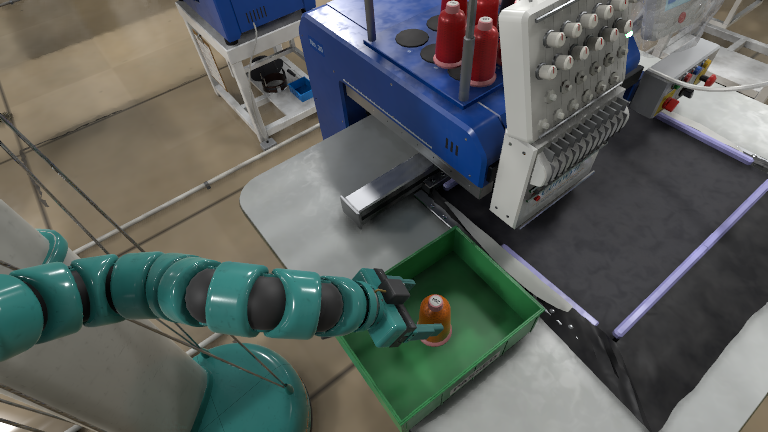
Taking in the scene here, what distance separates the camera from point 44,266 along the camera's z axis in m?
0.576

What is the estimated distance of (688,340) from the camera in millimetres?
753

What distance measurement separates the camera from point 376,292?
60.4 centimetres

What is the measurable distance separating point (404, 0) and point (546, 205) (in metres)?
0.613

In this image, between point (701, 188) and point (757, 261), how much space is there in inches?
7.61

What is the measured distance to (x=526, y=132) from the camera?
0.686 m

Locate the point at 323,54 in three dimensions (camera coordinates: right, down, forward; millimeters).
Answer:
(-152, -406, 1097)

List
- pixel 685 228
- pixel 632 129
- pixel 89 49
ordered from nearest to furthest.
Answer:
pixel 685 228 < pixel 632 129 < pixel 89 49

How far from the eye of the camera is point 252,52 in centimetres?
209.6

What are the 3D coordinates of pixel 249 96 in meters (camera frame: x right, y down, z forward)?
(-0.701, -0.623, 2.273)

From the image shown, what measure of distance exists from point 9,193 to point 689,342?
10.211 feet

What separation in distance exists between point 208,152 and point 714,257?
2.405 m

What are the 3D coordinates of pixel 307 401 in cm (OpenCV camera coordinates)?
(-26.8, 65.1, 153.0)

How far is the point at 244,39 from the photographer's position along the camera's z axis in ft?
6.891

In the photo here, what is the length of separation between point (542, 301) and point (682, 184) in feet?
1.520

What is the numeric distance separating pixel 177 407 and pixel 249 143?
161.8 cm

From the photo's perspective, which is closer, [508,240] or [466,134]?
[466,134]

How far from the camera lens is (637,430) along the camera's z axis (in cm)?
68.3

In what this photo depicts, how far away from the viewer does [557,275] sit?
0.851 m

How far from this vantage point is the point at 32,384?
0.830 meters

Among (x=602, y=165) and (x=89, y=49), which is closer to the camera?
(x=602, y=165)

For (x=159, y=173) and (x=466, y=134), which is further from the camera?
(x=159, y=173)

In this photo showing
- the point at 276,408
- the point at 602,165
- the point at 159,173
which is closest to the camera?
the point at 602,165
